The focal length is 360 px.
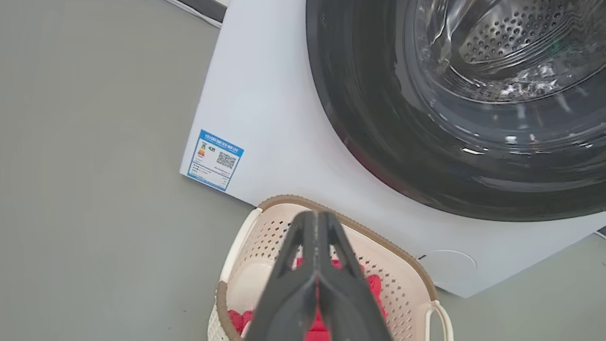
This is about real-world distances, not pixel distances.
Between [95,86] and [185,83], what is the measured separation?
0.570 ft

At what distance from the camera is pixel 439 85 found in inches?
17.01

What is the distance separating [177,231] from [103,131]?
22.5 centimetres

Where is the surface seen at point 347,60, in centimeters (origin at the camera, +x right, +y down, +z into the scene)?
(4.7, -11.7, 39.1)

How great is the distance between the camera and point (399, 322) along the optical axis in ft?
1.739

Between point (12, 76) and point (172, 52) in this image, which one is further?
point (172, 52)

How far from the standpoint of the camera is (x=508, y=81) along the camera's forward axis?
42.7 cm

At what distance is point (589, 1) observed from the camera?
1.183ft

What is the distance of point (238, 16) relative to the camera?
40.7cm

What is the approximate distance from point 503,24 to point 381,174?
0.220m

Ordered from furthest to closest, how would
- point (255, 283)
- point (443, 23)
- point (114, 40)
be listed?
point (114, 40) → point (255, 283) → point (443, 23)

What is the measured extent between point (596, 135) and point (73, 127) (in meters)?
0.758

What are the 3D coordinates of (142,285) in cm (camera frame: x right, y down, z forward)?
(-22.0, 15.8, 49.4)

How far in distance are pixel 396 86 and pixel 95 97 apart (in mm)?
548

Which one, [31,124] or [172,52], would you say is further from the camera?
[172,52]

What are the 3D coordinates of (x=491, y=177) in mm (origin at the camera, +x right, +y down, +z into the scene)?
(242, 8, 451)

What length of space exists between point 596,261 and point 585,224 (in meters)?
0.832

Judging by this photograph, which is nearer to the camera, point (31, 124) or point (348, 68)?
point (348, 68)

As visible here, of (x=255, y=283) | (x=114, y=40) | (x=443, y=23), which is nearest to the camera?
(x=443, y=23)

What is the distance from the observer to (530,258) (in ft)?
1.921

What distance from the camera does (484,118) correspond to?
0.443 m

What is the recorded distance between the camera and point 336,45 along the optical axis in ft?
1.249

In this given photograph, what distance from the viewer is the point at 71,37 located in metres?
0.751
